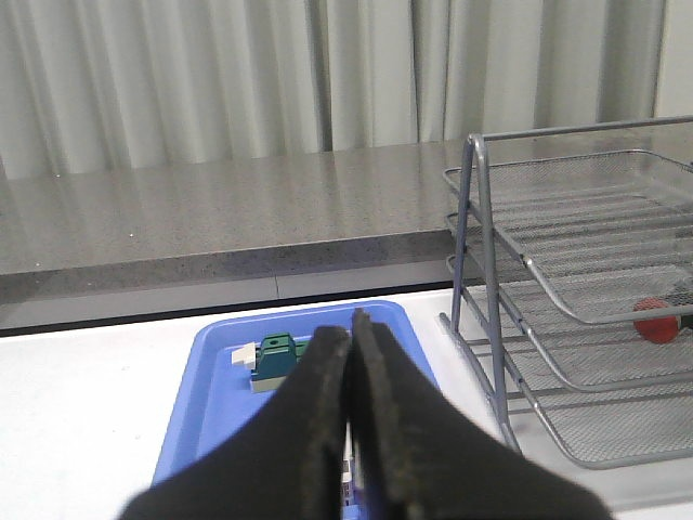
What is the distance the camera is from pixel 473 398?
1.826 ft

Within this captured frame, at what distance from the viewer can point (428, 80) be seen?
123.8 centimetres

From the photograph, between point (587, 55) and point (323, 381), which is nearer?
point (323, 381)

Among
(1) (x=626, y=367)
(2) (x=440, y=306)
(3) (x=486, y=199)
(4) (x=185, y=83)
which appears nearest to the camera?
(3) (x=486, y=199)

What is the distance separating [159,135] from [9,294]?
2.041 feet

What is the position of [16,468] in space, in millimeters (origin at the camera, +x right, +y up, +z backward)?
(-315, -221, -508)

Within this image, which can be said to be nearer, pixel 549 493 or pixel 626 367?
pixel 549 493

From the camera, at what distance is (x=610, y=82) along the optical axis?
127.8 cm

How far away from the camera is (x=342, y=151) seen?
4.219 feet

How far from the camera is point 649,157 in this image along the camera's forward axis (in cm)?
68.4

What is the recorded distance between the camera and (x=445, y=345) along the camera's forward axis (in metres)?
0.650

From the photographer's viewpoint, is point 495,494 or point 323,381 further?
point 323,381

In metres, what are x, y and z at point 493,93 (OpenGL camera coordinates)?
(0.354, 0.345, -1.295)

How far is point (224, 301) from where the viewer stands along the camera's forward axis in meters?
0.764

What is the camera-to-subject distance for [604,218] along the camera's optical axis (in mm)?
577

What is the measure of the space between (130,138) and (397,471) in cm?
128.9

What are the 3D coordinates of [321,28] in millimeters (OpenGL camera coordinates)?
(-59, 464, -1196)

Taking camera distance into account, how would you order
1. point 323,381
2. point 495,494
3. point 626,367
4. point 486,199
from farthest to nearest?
point 626,367, point 486,199, point 323,381, point 495,494

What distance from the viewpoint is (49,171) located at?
4.185 feet

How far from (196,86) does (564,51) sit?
0.860 meters

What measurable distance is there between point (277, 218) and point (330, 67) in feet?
1.670

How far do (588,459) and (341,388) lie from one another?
1.283ft

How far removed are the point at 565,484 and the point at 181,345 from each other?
26.73 inches
